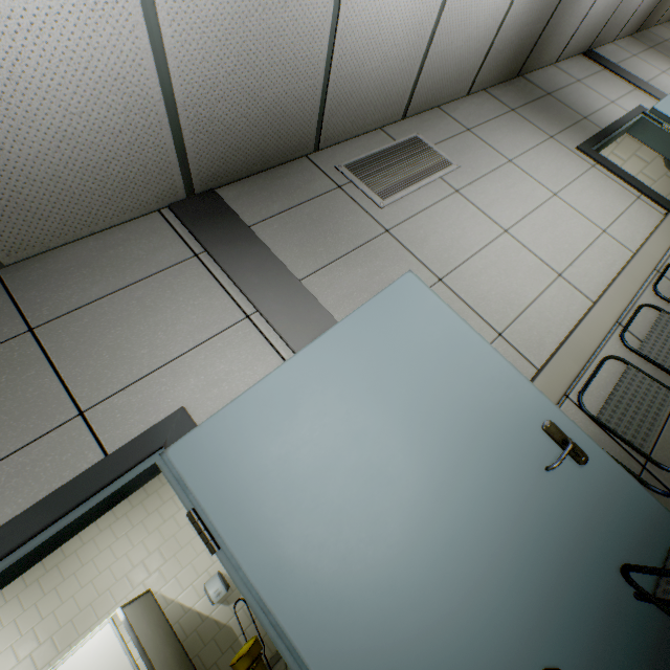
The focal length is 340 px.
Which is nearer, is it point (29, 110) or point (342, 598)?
point (342, 598)

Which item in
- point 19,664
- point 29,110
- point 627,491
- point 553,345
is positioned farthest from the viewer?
point 19,664

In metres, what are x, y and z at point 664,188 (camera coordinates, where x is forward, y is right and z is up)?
(4.76, 4.68, 2.08)

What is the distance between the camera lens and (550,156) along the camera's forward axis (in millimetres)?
3133

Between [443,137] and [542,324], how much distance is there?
74.4 inches

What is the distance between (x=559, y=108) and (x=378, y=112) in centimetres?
248

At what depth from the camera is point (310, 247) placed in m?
2.05

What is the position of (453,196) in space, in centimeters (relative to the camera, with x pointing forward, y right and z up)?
(257, 91, 106)

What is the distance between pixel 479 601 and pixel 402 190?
2.38m

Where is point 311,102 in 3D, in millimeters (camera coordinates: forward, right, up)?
(2121, -149, 1475)

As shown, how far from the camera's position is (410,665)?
1.11 m

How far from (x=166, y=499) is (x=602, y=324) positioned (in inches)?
247

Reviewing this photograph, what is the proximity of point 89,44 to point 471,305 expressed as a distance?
2140 millimetres

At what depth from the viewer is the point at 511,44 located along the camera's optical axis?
3221 millimetres

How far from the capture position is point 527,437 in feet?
4.91

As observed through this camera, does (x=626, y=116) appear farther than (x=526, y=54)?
Yes

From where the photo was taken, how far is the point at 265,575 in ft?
3.83

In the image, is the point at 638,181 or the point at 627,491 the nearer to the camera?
the point at 627,491

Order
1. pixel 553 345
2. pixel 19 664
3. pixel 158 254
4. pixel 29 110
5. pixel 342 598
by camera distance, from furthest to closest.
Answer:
pixel 19 664 > pixel 553 345 > pixel 158 254 > pixel 29 110 > pixel 342 598

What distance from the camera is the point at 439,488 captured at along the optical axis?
4.46 feet

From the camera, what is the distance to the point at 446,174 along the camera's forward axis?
2674 millimetres

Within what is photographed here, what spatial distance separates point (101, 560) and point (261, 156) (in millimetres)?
6139

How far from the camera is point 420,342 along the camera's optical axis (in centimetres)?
163
